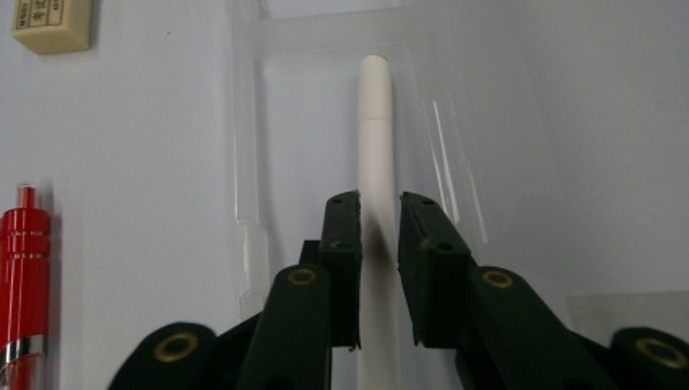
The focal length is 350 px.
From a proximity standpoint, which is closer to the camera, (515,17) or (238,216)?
(238,216)

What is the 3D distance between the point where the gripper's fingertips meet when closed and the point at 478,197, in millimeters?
45

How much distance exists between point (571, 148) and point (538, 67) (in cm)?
3.7

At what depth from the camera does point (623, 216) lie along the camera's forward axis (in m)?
0.128

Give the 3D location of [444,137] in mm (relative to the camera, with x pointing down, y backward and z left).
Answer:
(-22, -138, -39)

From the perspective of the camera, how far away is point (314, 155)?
13.6cm

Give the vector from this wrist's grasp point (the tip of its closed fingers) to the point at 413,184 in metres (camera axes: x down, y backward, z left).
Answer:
(-0.010, -0.020, -0.017)

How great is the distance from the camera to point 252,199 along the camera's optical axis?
132 mm

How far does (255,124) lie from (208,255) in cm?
5.3

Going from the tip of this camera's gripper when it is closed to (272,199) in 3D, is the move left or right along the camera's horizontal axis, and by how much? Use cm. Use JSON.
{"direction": "left", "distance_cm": 3.6}

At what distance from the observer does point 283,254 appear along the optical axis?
0.413 ft

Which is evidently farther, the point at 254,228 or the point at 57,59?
the point at 57,59

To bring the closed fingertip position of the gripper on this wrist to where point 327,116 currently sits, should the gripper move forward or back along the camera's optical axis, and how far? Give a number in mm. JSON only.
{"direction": "forward", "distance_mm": 28}

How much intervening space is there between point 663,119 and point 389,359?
14.4 cm

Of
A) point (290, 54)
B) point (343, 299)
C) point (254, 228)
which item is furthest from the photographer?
point (290, 54)

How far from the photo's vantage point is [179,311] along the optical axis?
0.398 feet

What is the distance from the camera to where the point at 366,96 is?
0.374 ft

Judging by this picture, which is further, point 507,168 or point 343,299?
point 507,168

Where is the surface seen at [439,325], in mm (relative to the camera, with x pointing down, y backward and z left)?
(26, -70, -19)

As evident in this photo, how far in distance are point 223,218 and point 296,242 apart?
2.9cm

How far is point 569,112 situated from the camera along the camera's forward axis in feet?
0.459

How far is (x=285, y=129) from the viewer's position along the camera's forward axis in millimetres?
139

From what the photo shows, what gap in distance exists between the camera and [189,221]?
13.0 cm

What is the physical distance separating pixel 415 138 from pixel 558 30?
0.270 feet

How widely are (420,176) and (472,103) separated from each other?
38mm

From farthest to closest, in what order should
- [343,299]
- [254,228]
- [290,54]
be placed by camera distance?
[290,54]
[254,228]
[343,299]

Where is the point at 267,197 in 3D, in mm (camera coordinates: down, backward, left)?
(1, -132, 29)
